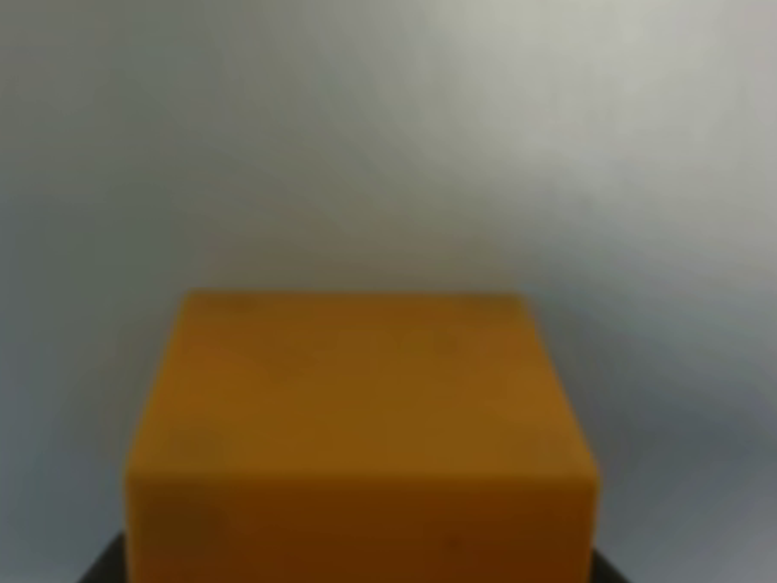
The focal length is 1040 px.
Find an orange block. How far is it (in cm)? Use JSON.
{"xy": [361, 482], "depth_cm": 8.2}
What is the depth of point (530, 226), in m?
0.116
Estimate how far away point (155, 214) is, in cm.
11.3
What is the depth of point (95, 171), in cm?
11.1
